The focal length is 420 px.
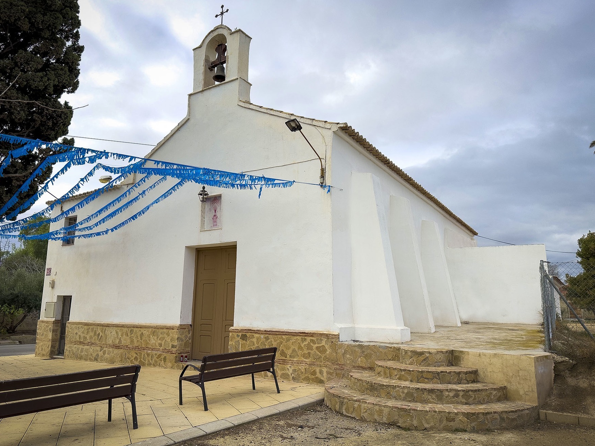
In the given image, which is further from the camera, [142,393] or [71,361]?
[71,361]

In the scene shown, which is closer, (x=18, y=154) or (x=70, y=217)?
(x=18, y=154)

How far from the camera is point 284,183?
8062mm

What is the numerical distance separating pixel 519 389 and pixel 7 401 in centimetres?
569

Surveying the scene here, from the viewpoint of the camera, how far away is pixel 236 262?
8783 mm

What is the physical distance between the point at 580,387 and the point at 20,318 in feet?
82.0

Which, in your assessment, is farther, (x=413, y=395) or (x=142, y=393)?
(x=142, y=393)

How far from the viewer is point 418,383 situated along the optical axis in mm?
5565

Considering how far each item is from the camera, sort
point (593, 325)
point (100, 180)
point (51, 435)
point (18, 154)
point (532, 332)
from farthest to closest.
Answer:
point (100, 180) > point (532, 332) > point (593, 325) > point (18, 154) > point (51, 435)

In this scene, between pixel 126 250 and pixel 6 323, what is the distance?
15.3 meters

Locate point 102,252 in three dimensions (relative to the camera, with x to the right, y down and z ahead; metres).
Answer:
(-5.42, 0.82, 11.48)

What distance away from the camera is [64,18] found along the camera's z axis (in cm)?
849

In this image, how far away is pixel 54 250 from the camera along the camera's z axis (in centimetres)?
1286

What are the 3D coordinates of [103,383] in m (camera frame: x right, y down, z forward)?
(-2.10, 1.74, 4.49)

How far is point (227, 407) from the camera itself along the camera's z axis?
565 centimetres

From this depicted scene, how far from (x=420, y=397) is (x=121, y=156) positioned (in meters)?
5.64

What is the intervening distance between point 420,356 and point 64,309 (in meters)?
10.9

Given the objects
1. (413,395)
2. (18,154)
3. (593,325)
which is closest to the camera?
(413,395)

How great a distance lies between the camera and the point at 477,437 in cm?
465

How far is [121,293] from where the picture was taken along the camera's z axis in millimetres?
10660

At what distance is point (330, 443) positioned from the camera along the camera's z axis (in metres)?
4.48

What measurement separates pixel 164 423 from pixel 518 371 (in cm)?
445

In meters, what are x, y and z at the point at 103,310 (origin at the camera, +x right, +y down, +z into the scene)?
(-5.15, 2.31, 11.01)
